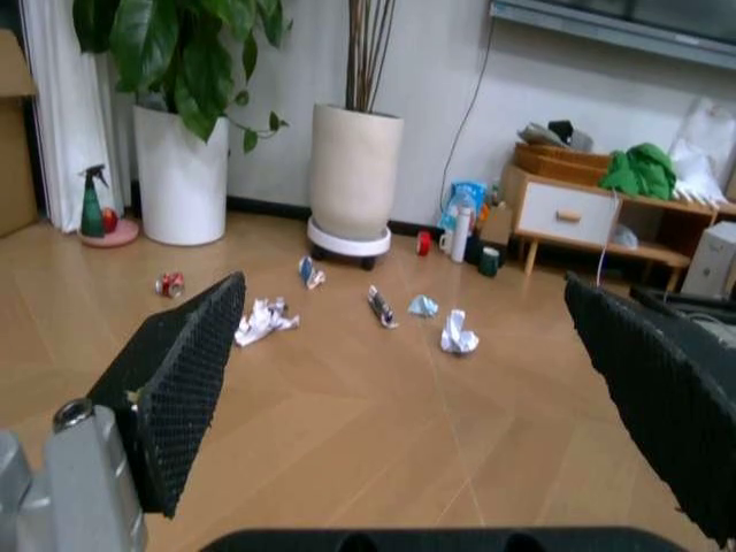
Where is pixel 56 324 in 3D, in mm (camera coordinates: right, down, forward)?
(-879, 99, 1043)

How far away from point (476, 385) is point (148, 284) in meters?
1.139

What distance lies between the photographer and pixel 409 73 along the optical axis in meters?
1.935

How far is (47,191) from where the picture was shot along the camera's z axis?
4.970 ft

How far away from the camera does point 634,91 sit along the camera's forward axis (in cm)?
202.5

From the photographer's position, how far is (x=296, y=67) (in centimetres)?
190.5

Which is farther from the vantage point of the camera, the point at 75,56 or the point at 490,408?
the point at 75,56

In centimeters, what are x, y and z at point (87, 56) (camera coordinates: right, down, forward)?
(-107.6, -64.5, 142.0)

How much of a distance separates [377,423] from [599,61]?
1.986 metres

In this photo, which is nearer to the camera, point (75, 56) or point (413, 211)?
point (75, 56)

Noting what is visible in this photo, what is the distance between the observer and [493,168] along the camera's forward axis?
208.3cm

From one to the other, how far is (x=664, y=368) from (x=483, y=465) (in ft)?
2.892

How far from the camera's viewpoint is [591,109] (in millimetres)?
2039

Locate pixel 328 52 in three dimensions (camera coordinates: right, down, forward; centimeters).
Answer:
(-18.7, -87.1, 189.4)

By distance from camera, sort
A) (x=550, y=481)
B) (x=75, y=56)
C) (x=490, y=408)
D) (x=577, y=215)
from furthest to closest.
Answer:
1. (x=577, y=215)
2. (x=75, y=56)
3. (x=490, y=408)
4. (x=550, y=481)

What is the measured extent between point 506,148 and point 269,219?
135.0 centimetres

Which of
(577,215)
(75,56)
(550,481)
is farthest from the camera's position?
(577,215)

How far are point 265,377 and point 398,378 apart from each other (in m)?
0.381

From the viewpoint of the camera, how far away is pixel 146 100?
5.112 feet

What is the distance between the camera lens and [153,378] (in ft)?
0.220

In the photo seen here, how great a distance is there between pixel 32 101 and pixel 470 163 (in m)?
2.006

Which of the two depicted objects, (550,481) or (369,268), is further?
(369,268)

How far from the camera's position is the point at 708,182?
78.65 inches
